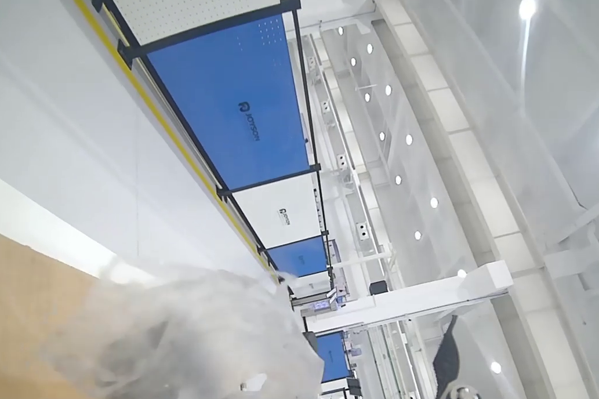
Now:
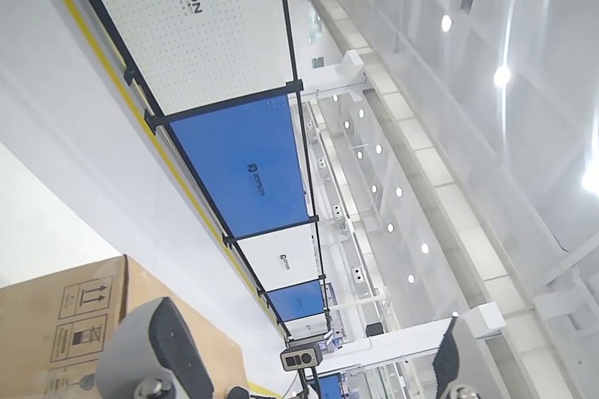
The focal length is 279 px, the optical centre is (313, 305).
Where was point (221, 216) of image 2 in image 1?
[213, 165]
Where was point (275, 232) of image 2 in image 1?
[274, 183]
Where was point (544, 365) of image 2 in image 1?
[549, 325]
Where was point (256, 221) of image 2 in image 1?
[252, 171]
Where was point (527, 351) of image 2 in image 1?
[533, 311]
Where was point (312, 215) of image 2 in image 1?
[314, 164]
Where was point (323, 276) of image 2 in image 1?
[326, 232]
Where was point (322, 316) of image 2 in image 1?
[325, 274]
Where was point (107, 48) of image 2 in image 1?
out of view
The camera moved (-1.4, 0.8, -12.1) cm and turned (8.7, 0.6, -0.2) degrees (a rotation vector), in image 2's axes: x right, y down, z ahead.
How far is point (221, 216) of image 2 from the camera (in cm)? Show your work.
Same point in image 1: (213, 165)
Lens distortion: small
Corrected for the turn = (213, 165) rotated by (-8.7, -0.6, 0.2) degrees = (216, 214)
Shift in x = 216 - 221 = -5 px, too small to triangulate
Depth ≈ 293.8 cm
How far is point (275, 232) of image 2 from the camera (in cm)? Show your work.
Same point in image 1: (274, 183)
Lens distortion: small
Corrected for the turn = (274, 183) rotated by (-8.7, -0.6, 0.2) degrees = (273, 230)
Shift in x = 273 - 275 = -2 px, too small to triangulate
Depth ≈ 332.7 cm
